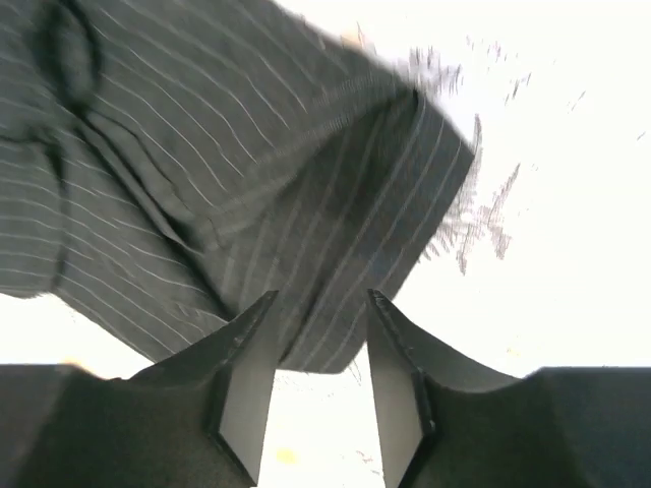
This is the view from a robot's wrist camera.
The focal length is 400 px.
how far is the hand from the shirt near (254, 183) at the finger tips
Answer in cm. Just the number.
8
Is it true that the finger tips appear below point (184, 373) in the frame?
no
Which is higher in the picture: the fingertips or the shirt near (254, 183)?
the shirt near (254, 183)
